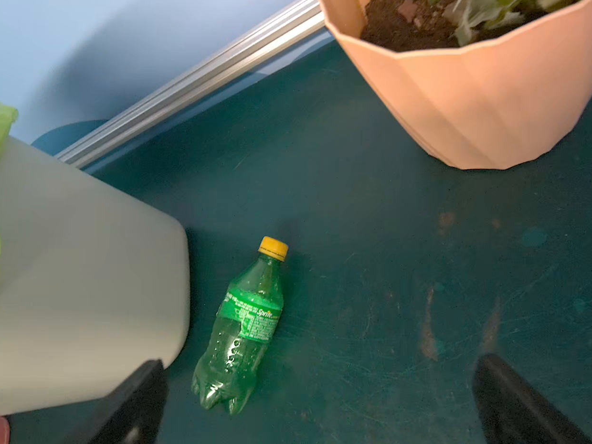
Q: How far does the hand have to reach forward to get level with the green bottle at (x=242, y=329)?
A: Around 15.9 cm
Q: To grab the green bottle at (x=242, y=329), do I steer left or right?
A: Left
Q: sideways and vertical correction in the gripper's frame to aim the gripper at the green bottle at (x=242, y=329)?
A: 6.2 cm to the left, 16.4 cm down
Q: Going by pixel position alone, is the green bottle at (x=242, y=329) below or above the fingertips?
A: Above
